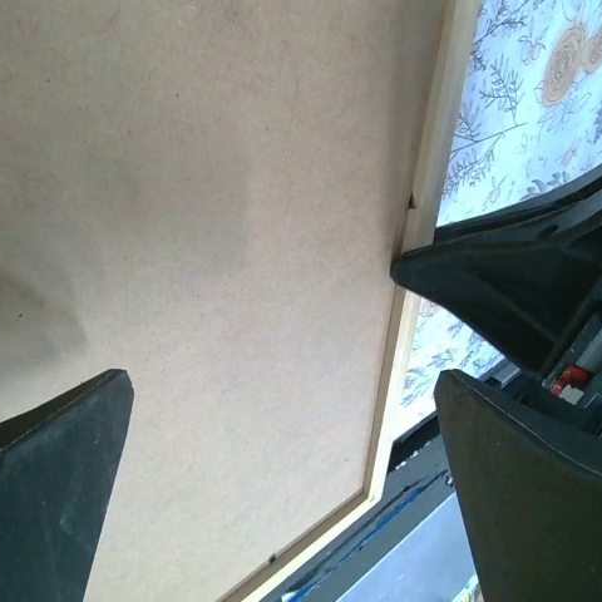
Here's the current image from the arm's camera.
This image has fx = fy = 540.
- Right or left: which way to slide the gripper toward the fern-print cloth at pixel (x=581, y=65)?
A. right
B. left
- A
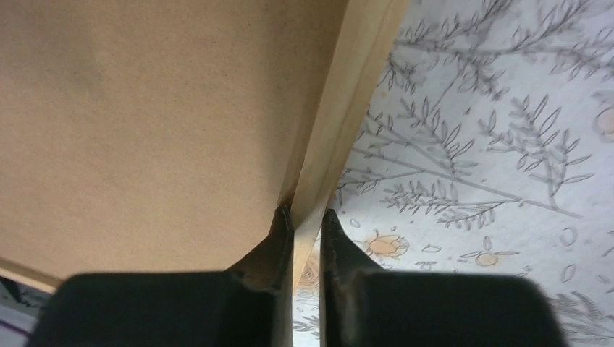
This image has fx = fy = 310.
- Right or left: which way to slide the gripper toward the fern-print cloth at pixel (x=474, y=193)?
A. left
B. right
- B
